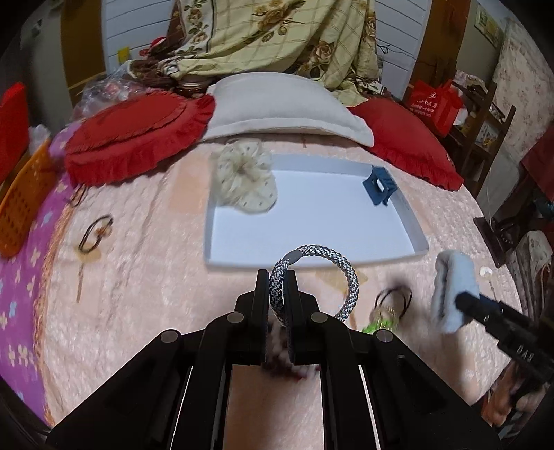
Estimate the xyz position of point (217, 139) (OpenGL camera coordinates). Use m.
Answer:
(-0.120, 0.186, -0.417)

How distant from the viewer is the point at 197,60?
2.004ft

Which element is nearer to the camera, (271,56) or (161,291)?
(161,291)

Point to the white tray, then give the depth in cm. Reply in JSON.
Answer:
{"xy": [311, 222], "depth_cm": 31.8}

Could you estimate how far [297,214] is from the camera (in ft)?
1.061

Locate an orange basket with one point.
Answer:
(24, 200)

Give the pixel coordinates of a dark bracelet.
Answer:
[93, 234]

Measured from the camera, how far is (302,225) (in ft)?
1.023

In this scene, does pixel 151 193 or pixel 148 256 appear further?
pixel 151 193

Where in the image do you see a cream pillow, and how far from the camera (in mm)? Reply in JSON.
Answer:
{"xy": [284, 107], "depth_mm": 399}

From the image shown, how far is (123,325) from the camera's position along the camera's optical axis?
0.192 metres

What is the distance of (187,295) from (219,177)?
16.7 cm

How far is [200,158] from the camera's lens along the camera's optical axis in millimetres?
370

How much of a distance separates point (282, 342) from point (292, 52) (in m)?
0.899

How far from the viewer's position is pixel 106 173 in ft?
0.983

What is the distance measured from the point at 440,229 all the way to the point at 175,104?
62.6 centimetres

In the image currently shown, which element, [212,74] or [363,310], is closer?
[363,310]

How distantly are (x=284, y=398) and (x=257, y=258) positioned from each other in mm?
177

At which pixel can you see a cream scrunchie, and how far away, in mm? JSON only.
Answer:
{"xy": [243, 183], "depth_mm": 307}

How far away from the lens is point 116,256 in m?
0.243

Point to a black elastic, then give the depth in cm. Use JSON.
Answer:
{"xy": [398, 297], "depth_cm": 25.6}

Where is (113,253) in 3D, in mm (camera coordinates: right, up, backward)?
(-235, -39, -245)

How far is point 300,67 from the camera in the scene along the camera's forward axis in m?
0.742
